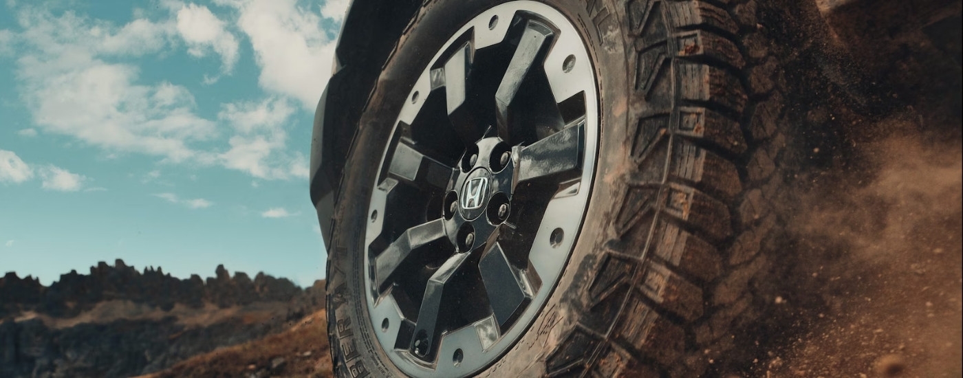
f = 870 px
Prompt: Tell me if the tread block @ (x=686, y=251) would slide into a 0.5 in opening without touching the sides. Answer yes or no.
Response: No.

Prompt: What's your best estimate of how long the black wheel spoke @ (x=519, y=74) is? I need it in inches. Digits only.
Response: 5.1

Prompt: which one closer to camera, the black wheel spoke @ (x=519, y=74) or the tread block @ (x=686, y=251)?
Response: tread block

